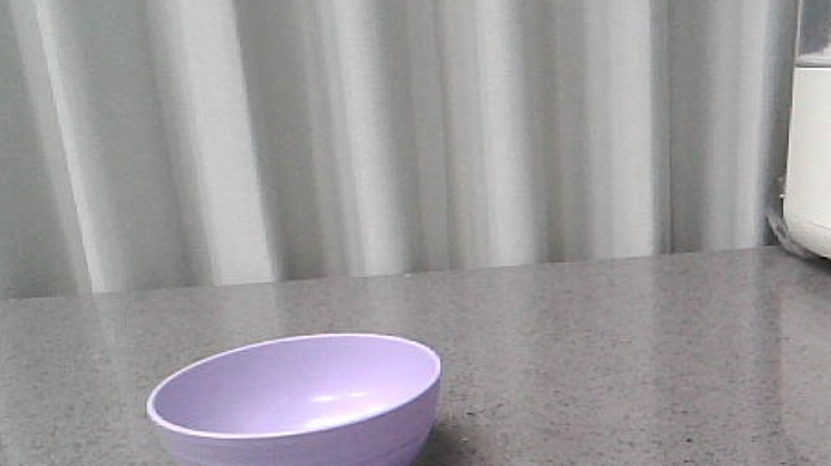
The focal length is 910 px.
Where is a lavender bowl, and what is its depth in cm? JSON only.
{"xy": [314, 457], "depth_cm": 37.7}
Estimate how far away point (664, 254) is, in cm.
90.0
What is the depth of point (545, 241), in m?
0.900
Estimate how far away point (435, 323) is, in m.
0.711
